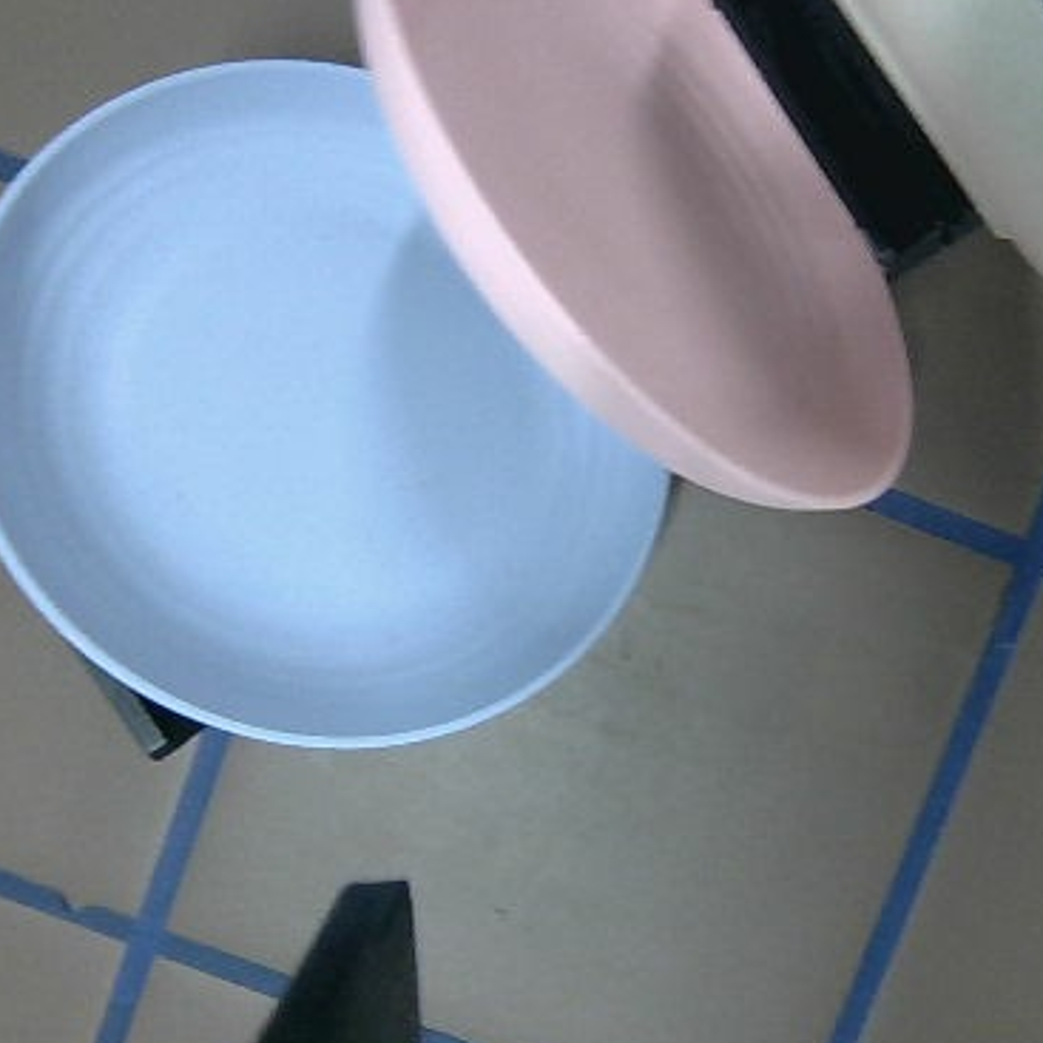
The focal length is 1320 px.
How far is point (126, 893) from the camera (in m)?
0.450
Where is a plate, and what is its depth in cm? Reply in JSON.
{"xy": [265, 456], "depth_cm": 41.6}
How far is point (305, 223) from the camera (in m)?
0.415
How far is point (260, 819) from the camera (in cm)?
44.8
